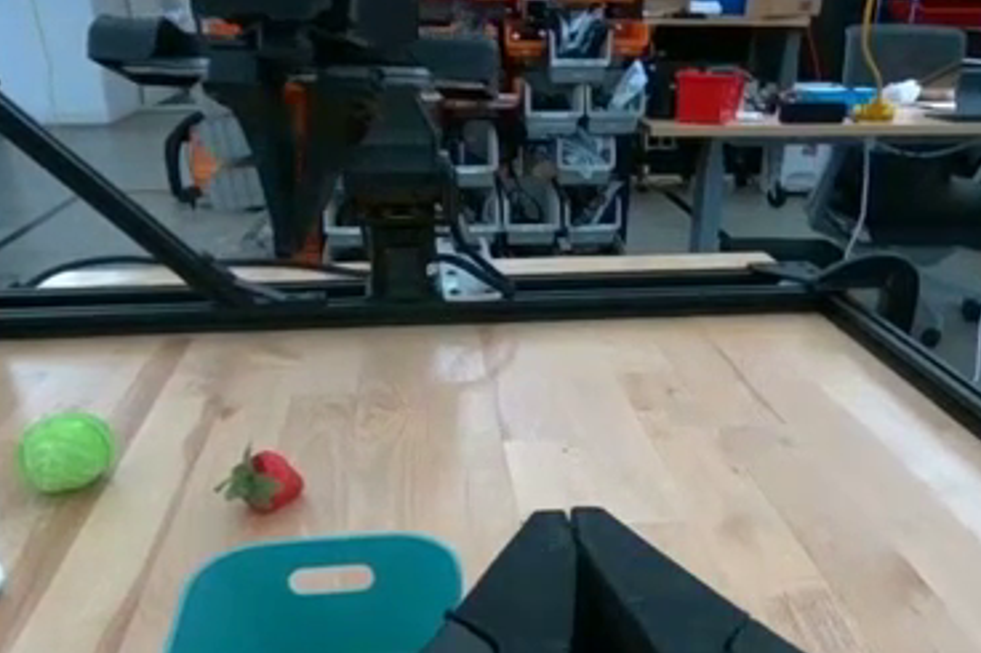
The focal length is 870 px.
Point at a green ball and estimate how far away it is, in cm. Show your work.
Location: (65, 454)
Opposite edges: (65, 414), (65, 491)
Apparent size = 491 - 414 = 77 px
Physical size ~ 4.4 cm
Depth = focal length * physical size / apparent size = 870 * 4.4 / 77 = 49.7 cm
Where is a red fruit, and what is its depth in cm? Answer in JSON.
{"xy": [267, 483], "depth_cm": 47.0}
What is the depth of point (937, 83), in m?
2.65
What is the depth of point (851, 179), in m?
2.85
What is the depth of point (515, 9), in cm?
212.4
